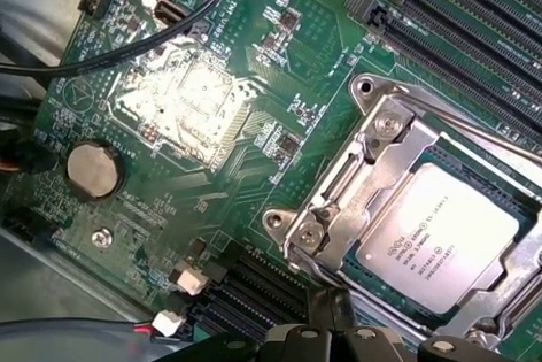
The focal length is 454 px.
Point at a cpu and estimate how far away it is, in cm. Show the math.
Position in the image: (440, 236)
Opposite edges: (398, 291), (474, 189)
Apparent size = √((474 - 398)² + (291 - 189)²) = 127 px
Real size ≈ 4.2 cm
Distance from the camera = focal length × real size / apparent size = 454 × 4.2 / 127 = 15.0 cm
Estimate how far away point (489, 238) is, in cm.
14.5
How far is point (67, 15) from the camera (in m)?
0.171
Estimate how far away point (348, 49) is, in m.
0.144
